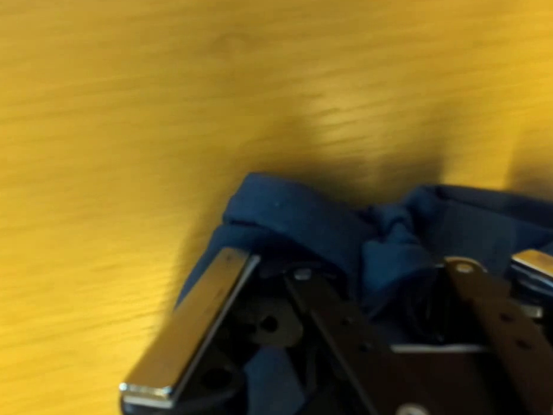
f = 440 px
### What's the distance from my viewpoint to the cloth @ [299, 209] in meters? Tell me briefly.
Approximately 0.140 m.

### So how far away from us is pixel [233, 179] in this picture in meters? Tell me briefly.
About 0.157 m from the camera.

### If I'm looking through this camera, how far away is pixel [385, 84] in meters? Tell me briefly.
Roughly 0.151 m from the viewpoint.

